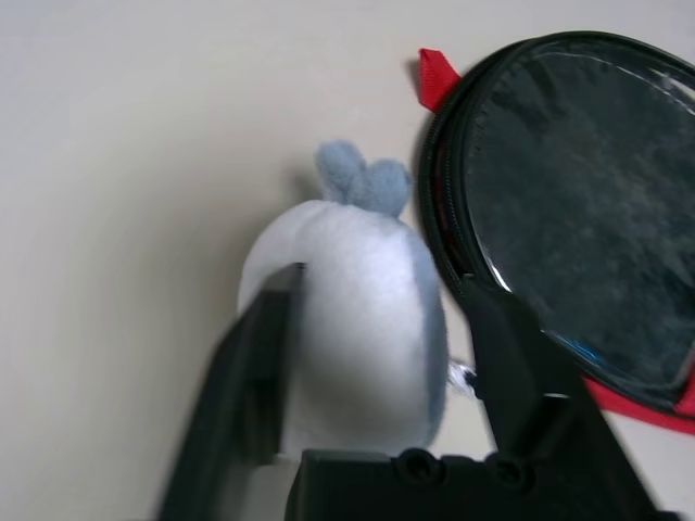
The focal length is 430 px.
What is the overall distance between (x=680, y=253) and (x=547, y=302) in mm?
85

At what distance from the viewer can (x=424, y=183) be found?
7.96 inches

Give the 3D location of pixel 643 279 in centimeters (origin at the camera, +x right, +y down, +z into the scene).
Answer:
(15.1, 0.8, 21.7)

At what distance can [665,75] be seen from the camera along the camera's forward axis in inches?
9.52

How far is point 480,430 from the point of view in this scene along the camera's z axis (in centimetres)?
19.5

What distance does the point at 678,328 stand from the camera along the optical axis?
21.5 centimetres

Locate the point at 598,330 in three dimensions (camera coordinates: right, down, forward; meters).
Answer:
(0.122, 0.033, 0.207)

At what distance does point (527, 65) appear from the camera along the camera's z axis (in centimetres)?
22.5

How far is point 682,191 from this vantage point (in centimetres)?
23.3

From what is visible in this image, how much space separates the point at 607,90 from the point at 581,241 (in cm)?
9.2

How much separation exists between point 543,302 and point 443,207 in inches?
2.63

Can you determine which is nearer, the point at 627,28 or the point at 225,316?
the point at 225,316

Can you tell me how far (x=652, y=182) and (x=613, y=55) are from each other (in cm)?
7.5

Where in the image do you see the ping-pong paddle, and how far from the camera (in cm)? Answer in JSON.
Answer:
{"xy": [591, 205], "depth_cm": 22.1}

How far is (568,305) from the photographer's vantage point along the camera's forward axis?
207mm

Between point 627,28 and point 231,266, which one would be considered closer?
point 231,266

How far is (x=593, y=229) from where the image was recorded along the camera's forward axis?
0.218 metres
